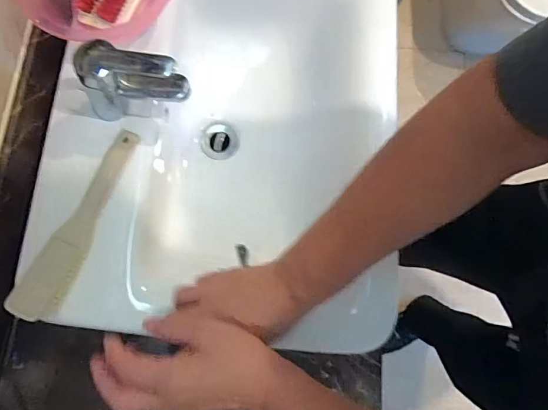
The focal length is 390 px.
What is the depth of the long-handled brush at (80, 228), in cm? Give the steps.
Edges: (139, 137), (16, 317)
Actual size across the view ≈ 24.9 cm
Size in the image = √((139 − 16)² + (317 − 137)²) = 218 px
Depth = focal length × actual size ÷ size in the image = 390 × 24.9 ÷ 218 = 44.5 cm
